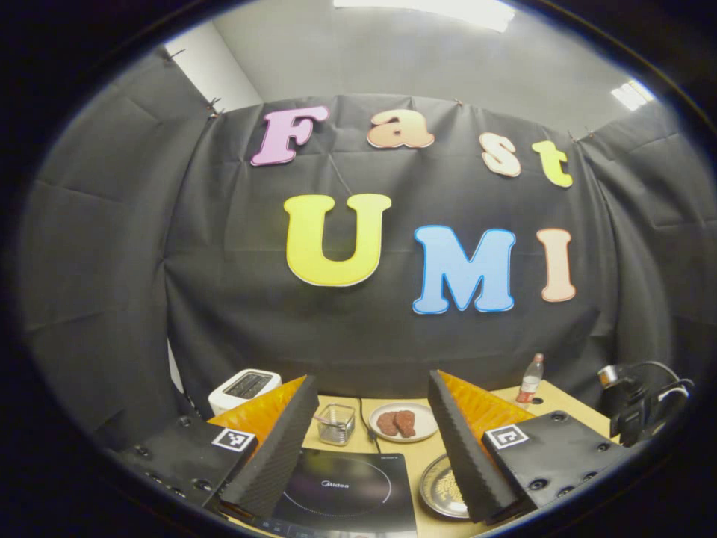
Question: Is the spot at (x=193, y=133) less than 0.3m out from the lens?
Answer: no

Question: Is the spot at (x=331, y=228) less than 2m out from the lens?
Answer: yes

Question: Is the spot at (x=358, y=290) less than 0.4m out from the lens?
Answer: no

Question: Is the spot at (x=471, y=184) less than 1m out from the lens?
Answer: yes

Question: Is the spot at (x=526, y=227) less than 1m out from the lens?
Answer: yes

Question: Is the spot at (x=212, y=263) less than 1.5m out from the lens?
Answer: yes

